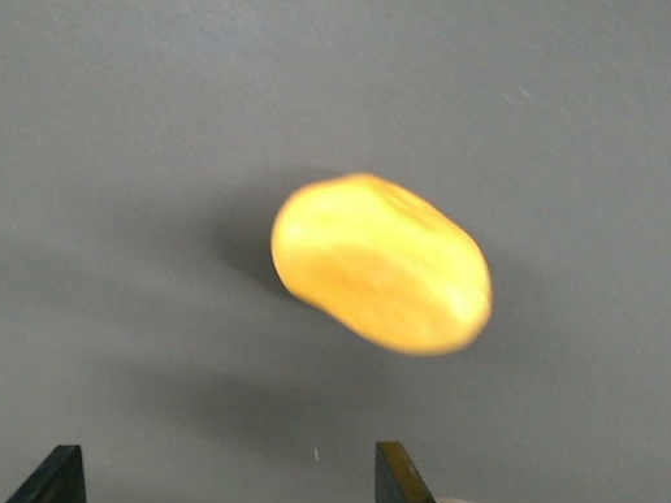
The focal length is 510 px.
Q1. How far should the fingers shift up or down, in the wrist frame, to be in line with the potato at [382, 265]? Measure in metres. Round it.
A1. 0.07 up

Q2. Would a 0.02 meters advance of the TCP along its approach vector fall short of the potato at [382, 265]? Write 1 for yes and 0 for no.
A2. 1

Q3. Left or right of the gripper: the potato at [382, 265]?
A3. right

